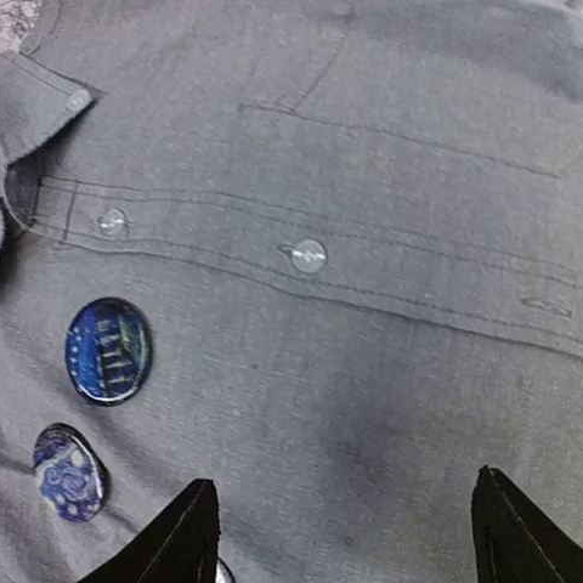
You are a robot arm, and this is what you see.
<question>Left or right: which way does the garment near [505, 170] travel to reach the pale button near [307, 255] in this shot?</question>
<answer>Left.</answer>
<question>Which 3D move takes the white button near [113, 219] to the garment near [505, 170], stated as camera left/right, up/down and forward/back distances?</question>
<answer>16.3 cm right, 1.5 cm up and 1.7 cm back.</answer>
<question>is a 3 cm opening between the fingers wide enough for the pale button near [307, 255]?</question>
<answer>Yes.</answer>
